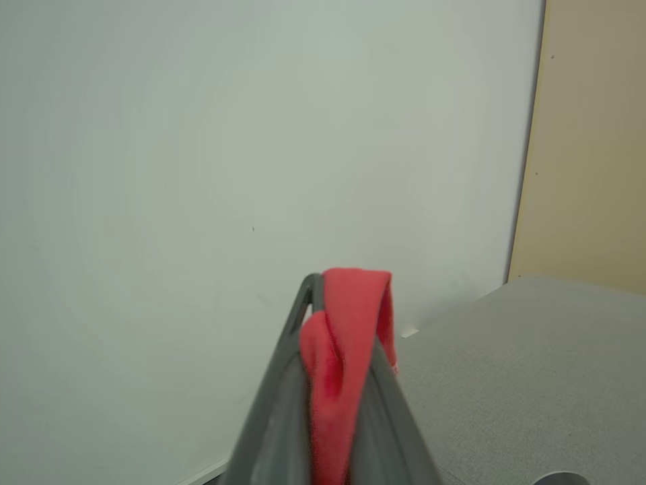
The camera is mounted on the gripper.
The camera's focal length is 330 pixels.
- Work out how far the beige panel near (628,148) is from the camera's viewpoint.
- About 97.8 centimeters.
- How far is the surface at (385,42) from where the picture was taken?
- 85.4 centimeters from the camera.
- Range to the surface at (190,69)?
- Depth: 57.6 centimeters.
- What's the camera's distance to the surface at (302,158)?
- About 74.8 centimeters from the camera.
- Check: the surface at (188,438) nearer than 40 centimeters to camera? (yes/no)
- no
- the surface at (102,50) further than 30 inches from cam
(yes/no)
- no
